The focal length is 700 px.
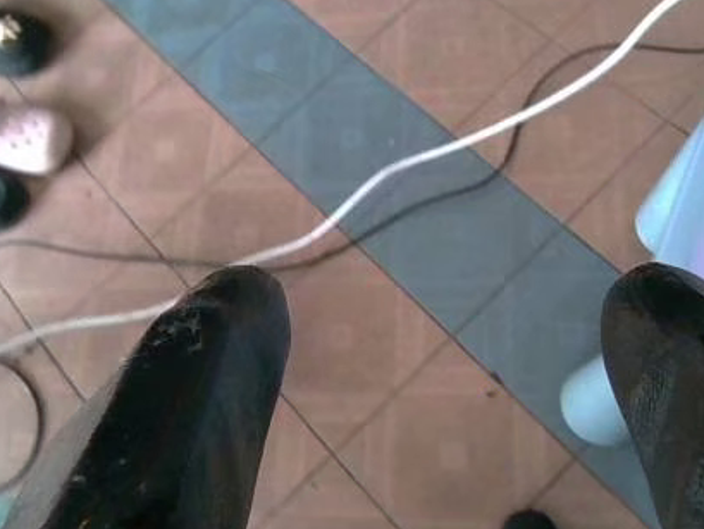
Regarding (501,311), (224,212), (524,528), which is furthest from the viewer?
(224,212)

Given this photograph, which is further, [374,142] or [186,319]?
[374,142]

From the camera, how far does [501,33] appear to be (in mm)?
900

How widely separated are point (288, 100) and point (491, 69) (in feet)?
0.895

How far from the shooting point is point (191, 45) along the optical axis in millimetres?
1002

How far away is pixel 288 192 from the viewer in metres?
0.904

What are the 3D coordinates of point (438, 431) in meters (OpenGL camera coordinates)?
(0.096, -0.187, -0.771)

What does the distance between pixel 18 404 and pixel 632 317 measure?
37.04 inches

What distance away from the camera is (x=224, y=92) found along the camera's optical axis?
0.968 metres

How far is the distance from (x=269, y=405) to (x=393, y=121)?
0.831m

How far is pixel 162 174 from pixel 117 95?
0.496 feet

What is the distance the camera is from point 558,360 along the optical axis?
0.764m

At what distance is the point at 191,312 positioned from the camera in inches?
3.16

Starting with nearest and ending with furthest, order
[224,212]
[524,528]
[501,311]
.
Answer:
[524,528] → [501,311] → [224,212]

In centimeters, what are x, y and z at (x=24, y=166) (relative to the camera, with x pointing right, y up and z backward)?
(-44.5, 13.3, -97.3)

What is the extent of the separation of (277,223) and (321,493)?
1.097 ft

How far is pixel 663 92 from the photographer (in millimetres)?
837

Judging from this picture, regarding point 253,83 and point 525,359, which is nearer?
point 525,359

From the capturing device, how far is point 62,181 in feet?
3.227

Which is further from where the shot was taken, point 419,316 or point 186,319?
point 419,316

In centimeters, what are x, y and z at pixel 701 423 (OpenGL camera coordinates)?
(3.7, -1.7, -7.1)

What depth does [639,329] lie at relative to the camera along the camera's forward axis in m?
0.088

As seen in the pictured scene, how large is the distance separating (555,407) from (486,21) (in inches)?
19.96
